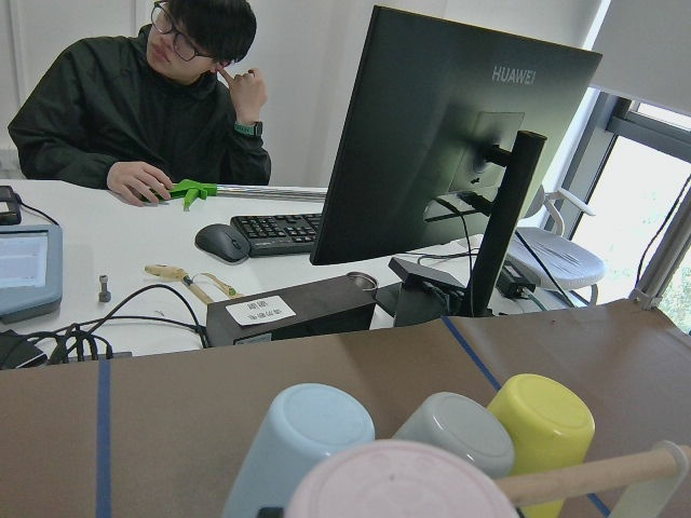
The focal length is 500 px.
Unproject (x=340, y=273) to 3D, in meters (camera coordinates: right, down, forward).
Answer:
(-0.011, 0.030, 0.911)

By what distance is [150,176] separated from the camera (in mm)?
1011

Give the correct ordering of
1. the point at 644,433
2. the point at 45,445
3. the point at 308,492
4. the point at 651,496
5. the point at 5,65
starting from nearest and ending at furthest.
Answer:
the point at 308,492, the point at 651,496, the point at 45,445, the point at 644,433, the point at 5,65

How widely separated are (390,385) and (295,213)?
644mm

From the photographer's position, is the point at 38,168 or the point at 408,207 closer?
the point at 408,207

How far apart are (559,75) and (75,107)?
1000mm

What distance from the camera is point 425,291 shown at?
0.829 metres

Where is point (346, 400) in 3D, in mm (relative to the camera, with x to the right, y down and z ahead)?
(0, 79, 275)

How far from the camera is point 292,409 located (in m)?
0.258

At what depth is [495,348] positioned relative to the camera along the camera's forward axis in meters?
0.622

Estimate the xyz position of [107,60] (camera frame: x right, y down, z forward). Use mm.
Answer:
(-550, -452, 1146)

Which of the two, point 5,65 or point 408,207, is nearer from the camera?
point 408,207

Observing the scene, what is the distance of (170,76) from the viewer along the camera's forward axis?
45.55 inches

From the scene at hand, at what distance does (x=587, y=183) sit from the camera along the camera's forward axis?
2439 millimetres

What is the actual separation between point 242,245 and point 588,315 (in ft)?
1.892

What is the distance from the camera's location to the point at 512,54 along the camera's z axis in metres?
0.656

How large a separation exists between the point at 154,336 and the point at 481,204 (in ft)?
1.707

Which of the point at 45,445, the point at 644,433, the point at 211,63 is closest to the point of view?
the point at 45,445

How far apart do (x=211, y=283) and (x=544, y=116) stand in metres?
0.588

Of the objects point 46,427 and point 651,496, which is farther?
point 46,427

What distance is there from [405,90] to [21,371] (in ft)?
1.582

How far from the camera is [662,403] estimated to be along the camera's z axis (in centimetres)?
59.6

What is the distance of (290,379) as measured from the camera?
508 mm
